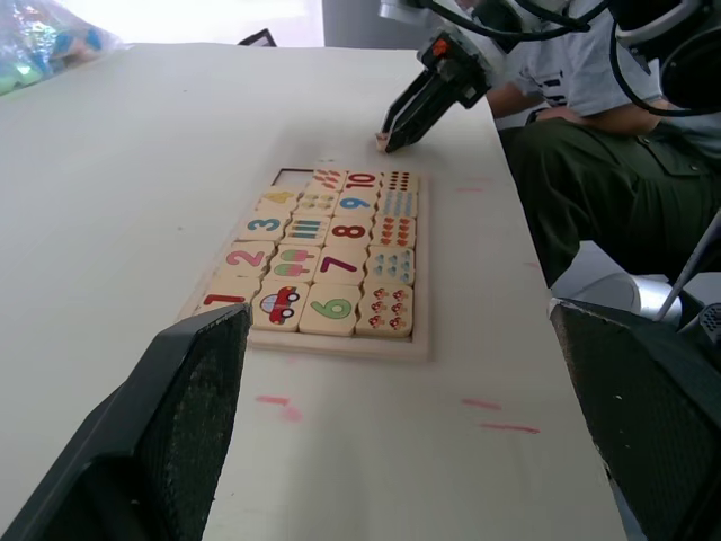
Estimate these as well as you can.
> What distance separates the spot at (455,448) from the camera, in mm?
176mm.
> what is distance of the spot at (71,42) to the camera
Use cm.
62.7cm.
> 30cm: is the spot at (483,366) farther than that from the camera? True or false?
False.
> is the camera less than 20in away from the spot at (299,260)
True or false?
True.
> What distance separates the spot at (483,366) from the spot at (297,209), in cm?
17.1cm.
